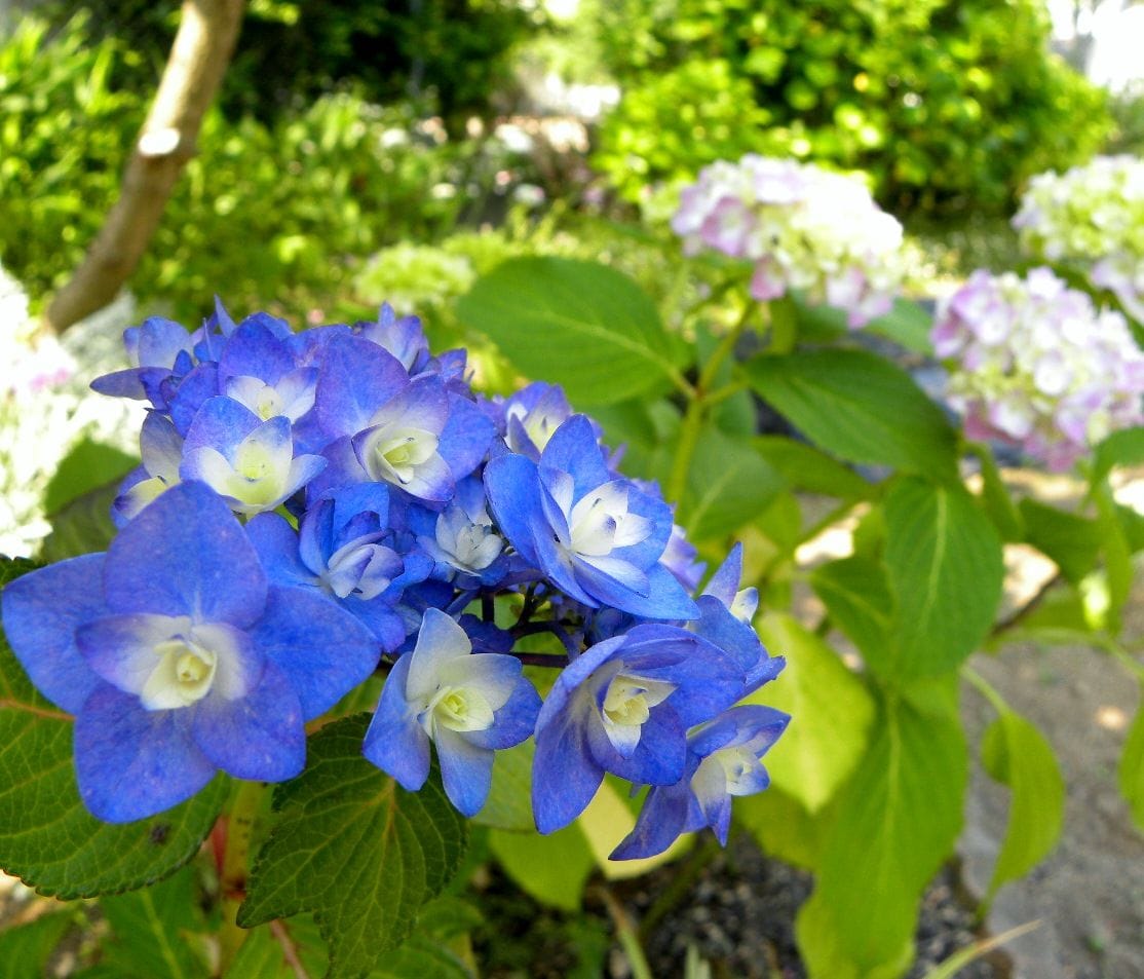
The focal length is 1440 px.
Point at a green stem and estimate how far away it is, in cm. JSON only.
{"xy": [702, 407], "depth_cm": 67.4}
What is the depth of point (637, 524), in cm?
36.8
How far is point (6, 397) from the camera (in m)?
0.724
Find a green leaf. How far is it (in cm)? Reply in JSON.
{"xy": [575, 328], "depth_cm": 66.2}
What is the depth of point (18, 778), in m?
0.366
